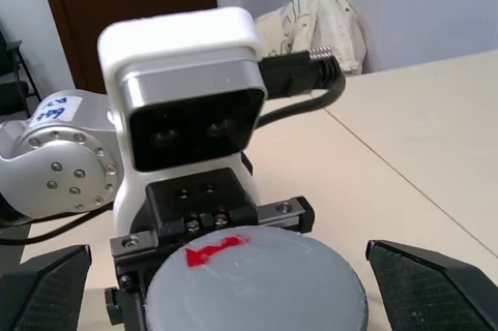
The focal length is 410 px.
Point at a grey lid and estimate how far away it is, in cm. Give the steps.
Position in the image: (257, 329)
Edges: (147, 320), (367, 320)
Apparent size = 367 − 147 = 220 px
Physical size ≈ 4.4 cm
Depth = focal length × physical size / apparent size = 410 × 4.4 / 220 = 8.2 cm
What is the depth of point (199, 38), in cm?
10.6
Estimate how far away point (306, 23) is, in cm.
110.9
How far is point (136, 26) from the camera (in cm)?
10.6
